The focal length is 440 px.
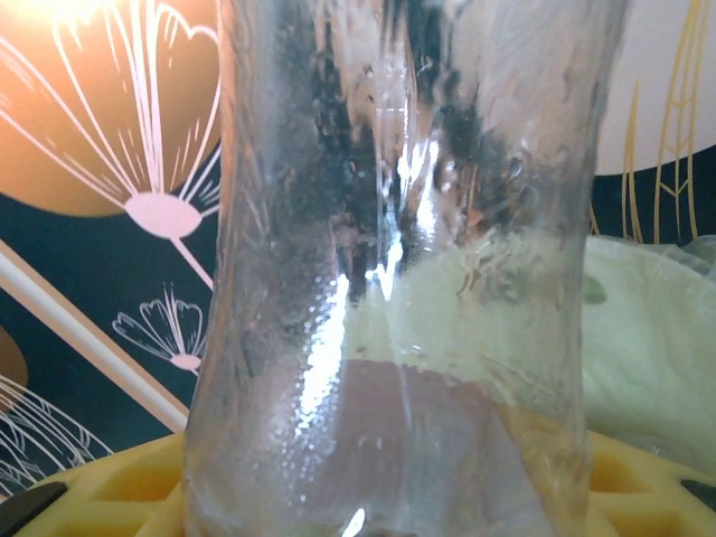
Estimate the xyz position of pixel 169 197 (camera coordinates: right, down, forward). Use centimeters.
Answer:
(-14.3, -5.8, 33.4)

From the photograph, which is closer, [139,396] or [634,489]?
[634,489]

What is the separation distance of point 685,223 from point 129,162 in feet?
1.361

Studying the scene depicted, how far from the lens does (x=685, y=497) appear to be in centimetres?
5.8

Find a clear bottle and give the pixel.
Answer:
[392,280]

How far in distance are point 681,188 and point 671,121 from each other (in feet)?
0.174

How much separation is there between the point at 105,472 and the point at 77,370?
0.459 metres

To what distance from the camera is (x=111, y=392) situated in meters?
0.462

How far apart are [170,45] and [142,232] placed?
14.5 centimetres

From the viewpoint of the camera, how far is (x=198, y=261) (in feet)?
1.198

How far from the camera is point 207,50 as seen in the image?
27.6 centimetres

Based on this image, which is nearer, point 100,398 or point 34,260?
point 34,260

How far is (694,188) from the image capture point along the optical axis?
31.3cm

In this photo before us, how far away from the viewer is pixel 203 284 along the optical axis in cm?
37.8

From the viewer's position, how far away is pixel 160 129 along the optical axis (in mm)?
305

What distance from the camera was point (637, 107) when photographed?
11.21 inches

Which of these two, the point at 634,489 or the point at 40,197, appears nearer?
the point at 634,489

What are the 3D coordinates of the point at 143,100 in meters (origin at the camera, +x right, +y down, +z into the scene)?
(-0.144, -0.116, 0.294)
